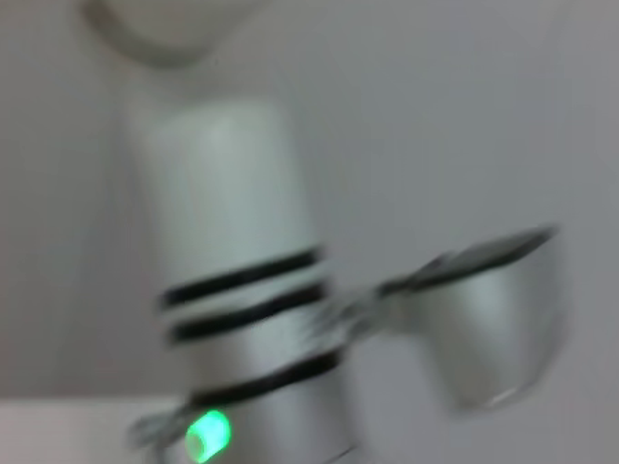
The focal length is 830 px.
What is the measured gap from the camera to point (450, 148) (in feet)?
2.13

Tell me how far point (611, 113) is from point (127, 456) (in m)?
0.41

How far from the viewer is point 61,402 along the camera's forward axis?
2.158 ft

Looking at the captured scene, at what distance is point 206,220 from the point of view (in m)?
0.32

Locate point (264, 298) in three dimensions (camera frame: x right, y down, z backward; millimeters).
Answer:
(-17, 25, -315)

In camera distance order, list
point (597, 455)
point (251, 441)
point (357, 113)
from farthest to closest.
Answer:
point (357, 113) → point (597, 455) → point (251, 441)

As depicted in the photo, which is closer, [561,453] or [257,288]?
[257,288]

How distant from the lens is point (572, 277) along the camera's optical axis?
0.56 meters

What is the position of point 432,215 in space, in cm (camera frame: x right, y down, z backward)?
(9.8, -1.3, -66.3)

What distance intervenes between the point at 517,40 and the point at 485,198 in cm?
11.9

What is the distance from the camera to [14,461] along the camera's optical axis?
0.58 m

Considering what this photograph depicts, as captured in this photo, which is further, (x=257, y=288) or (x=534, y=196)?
(x=534, y=196)

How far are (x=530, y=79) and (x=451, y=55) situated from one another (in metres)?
0.08

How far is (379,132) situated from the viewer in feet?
2.34

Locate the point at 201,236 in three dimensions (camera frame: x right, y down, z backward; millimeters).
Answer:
(-41, 2, -320)

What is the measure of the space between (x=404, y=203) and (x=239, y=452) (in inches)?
16.03

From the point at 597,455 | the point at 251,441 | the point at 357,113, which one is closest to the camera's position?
the point at 251,441

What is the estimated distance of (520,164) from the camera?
594 mm

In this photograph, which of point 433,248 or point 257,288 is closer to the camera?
point 257,288

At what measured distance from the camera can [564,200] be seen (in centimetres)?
56.4

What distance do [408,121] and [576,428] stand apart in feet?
0.91

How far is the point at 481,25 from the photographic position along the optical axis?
0.62 meters

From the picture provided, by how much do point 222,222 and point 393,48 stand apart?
42.3 centimetres
